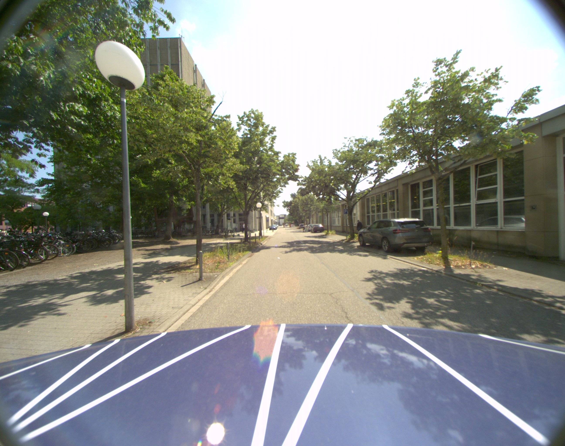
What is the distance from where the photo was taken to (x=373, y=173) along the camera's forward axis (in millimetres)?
13696

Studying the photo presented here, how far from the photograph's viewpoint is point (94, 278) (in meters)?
6.13

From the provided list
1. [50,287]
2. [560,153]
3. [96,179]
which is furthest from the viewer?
[96,179]

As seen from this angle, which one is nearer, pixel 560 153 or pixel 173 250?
pixel 560 153

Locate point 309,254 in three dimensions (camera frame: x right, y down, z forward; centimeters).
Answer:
(143, 159, 1080)

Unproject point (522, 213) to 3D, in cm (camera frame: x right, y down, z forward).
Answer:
(904, -44, 750)

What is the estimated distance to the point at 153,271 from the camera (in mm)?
6986

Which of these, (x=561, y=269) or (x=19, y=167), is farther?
(x=19, y=167)

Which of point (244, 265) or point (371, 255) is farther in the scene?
point (371, 255)

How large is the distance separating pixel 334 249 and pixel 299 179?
7058mm

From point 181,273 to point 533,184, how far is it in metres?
12.3

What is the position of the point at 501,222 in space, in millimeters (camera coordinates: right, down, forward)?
(9031, -120, 8211)

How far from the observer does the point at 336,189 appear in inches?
661

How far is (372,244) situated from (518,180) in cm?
618

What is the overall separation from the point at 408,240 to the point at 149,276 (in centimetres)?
1020

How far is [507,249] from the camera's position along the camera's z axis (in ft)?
26.0

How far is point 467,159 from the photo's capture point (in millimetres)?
4726

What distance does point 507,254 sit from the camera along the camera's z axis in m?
7.90

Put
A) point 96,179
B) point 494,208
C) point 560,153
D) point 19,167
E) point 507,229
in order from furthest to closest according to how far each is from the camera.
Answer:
1. point 96,179
2. point 19,167
3. point 494,208
4. point 507,229
5. point 560,153

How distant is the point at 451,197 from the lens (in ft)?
34.6

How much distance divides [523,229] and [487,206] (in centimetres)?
219

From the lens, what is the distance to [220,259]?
8461 millimetres

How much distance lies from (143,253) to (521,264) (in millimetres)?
16954
